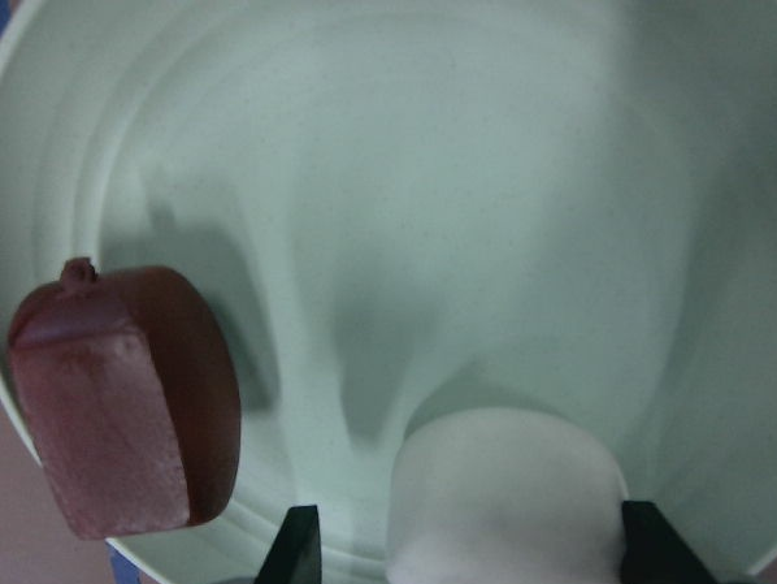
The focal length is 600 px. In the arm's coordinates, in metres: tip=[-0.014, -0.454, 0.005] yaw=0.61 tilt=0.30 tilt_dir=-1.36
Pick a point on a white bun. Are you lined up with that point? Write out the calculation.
White bun: pixel (500, 513)
Where the gripper would land: (466, 530)
Gap right in the picture: about 0.009 m
Gap up in the picture: about 0.021 m
Picture right, in the arm's axes = (cos(yaw), sin(yaw)) = (cos(0.61), sin(0.61)) = (0.820, 0.573)
Picture up, in the arm's axes = (-sin(yaw), cos(yaw)) = (-0.573, 0.820)
Move = gap right * picture right + gap up * picture up = 0.009 * (0.820, 0.573) + 0.021 * (-0.573, 0.820) = (-0.005, 0.022) m
Target = tip + move = (-0.014, -0.454) + (-0.005, 0.022) = (-0.019, -0.432) m
Distance to move = sqrt((-0.005)^2 + 0.022^2) = 0.023 m
Lined up (within 0.02 m)? 0.023 >= 0.02, so no
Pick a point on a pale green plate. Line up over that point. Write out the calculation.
Pale green plate: pixel (455, 195)
Where the gripper would land: (466, 530)
Gap right in the picture: about -0.003 m
Gap up in the picture: about 0.086 m
Picture right, in the arm's axes = (cos(yaw), sin(yaw)) = (cos(0.61), sin(0.61)) = (0.820, 0.573)
Picture up, in the arm's axes = (-sin(yaw), cos(yaw)) = (-0.573, 0.820)
Move = gap right * picture right + gap up * picture up = -0.003 * (0.820, 0.573) + 0.086 * (-0.573, 0.820) = (-0.052, 0.069) m
Target = tip + move = (-0.014, -0.454) + (-0.052, 0.069) = (-0.066, -0.385) m
Distance to move = sqrt((-0.052)^2 + 0.069^2) = 0.086 m
Lined up before moving (within 0.02 m)? 0.086 >= 0.02, so no
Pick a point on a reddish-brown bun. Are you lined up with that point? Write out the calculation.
Reddish-brown bun: pixel (124, 397)
Where the gripper would land: (466, 530)
Gap right in the picture: about -0.068 m
Gap up in the picture: about 0.053 m
Picture right, in the arm's axes = (cos(yaw), sin(yaw)) = (cos(0.61), sin(0.61)) = (0.820, 0.573)
Picture up, in the arm's axes = (-sin(yaw), cos(yaw)) = (-0.573, 0.820)
Move = gap right * picture right + gap up * picture up = -0.068 * (0.820, 0.573) + 0.053 * (-0.573, 0.820) = (-0.086, 0.004) m
Target = tip + move = (-0.014, -0.454) + (-0.086, 0.004) = (-0.100, -0.450) m
Distance to move = sqrt((-0.086)^2 + 0.004^2) = 0.086 m
Lined up (within 0.02 m)? 0.086 >= 0.02, so no
